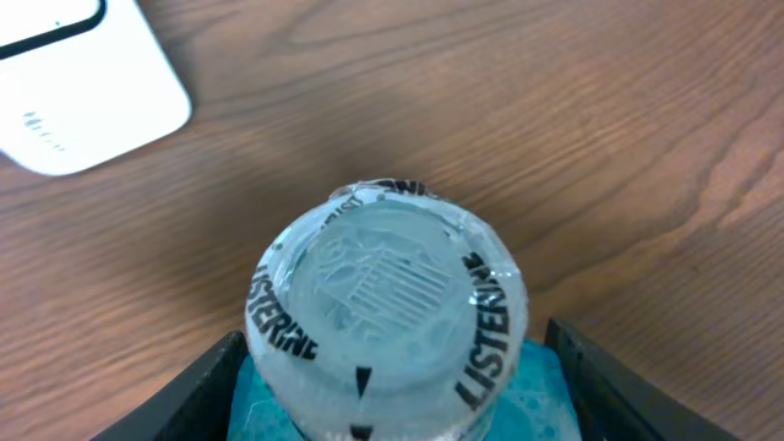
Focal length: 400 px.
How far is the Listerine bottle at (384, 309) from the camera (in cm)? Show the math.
Actual span ≈ 5.2 cm
Opposite edges: (245, 309), (526, 309)
Span in the image = 526 - 245 = 281 px
Distance = focal length * actual span / span in the image = 400 * 5.2 / 281 = 7.4 cm
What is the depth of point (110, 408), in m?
0.186
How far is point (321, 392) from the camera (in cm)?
6.6
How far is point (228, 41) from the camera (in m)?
0.275
